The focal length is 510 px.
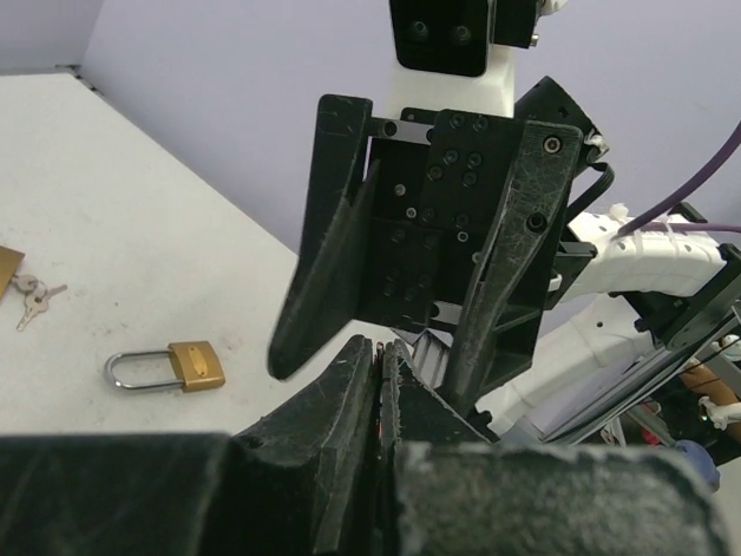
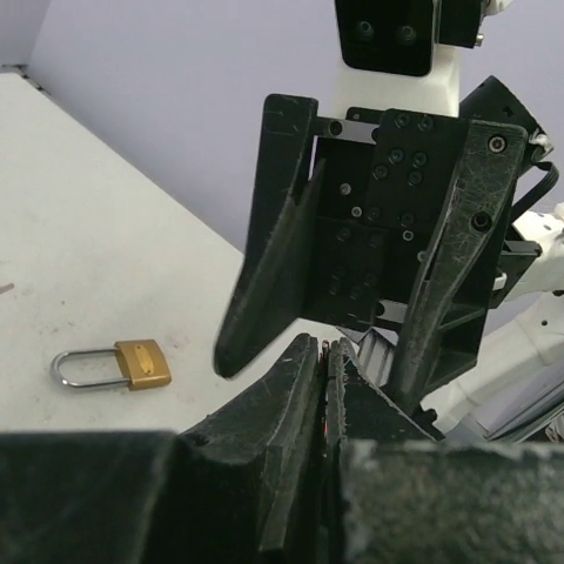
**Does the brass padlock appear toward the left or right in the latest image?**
Left.

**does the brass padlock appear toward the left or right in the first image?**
Left.

